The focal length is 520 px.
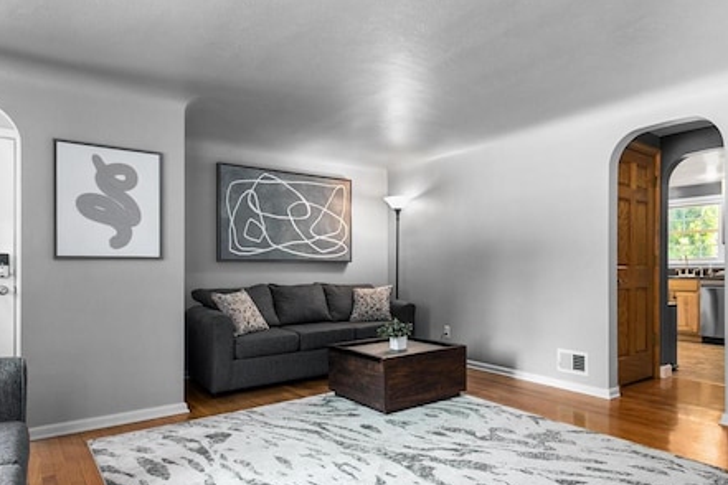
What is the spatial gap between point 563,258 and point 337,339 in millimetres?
2258

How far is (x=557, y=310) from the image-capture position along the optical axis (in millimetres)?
4460

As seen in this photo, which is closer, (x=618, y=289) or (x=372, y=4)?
(x=372, y=4)

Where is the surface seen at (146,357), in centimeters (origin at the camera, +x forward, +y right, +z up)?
(393, -154, -83)

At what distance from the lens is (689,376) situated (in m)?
4.71

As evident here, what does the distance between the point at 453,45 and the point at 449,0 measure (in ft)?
1.67

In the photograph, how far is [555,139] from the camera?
450 centimetres

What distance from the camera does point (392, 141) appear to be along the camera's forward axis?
17.3 feet

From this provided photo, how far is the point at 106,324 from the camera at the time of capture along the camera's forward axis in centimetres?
380

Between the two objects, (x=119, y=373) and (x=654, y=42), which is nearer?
(x=654, y=42)

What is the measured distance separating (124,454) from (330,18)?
8.73 ft

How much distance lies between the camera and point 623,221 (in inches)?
178

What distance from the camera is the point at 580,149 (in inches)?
169

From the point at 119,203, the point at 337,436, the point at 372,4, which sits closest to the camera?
the point at 372,4

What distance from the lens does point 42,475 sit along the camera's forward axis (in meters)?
2.90

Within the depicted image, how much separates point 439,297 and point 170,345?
2.90 m

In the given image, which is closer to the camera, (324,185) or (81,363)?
(81,363)

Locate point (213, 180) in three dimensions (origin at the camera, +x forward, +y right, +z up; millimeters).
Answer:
(5598, -1517, 634)

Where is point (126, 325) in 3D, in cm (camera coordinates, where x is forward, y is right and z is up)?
(386, -164, -59)

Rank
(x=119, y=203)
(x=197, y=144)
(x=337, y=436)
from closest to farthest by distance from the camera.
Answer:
1. (x=337, y=436)
2. (x=119, y=203)
3. (x=197, y=144)

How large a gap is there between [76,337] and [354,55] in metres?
2.59

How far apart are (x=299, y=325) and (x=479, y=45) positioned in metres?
3.42

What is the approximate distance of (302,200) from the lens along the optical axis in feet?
19.9
